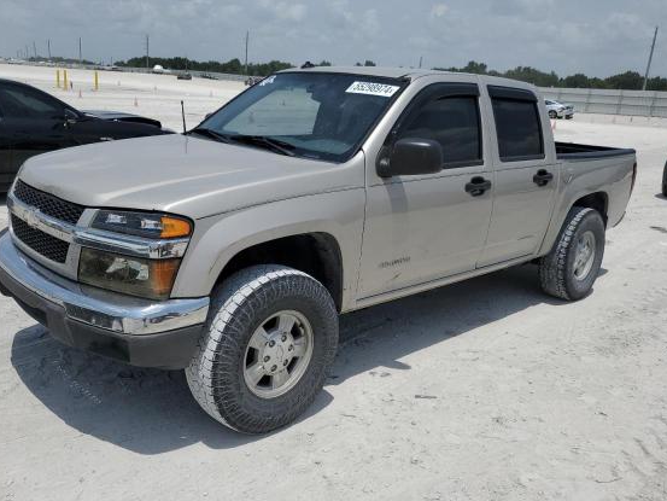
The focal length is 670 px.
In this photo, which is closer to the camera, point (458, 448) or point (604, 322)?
point (458, 448)

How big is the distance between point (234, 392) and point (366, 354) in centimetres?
153

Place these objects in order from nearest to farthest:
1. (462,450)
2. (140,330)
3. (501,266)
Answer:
(140,330)
(462,450)
(501,266)

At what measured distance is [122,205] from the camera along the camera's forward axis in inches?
119

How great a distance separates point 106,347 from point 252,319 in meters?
0.68

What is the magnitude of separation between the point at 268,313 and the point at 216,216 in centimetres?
56

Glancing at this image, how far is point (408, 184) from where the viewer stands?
404cm

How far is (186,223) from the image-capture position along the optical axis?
301 cm

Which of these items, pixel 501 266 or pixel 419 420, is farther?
pixel 501 266

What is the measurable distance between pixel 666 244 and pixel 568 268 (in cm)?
343

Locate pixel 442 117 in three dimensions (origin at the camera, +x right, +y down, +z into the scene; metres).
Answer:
(0.71, -0.87, 4.39)

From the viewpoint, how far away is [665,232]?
363 inches

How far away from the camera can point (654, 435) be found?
379 cm

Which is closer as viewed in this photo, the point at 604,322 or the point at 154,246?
the point at 154,246

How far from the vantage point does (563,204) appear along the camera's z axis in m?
5.62

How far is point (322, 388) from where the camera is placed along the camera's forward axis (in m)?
3.96

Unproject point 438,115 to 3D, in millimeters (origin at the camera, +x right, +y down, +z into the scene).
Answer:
(680, -876, 4368)

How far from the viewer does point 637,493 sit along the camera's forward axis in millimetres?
3238

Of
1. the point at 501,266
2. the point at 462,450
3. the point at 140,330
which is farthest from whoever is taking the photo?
the point at 501,266

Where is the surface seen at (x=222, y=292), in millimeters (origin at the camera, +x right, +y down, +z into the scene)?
(-541, 206, 3248)

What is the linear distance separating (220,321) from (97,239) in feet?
2.22

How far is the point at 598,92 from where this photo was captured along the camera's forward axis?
58055 mm

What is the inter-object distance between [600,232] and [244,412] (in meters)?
4.15
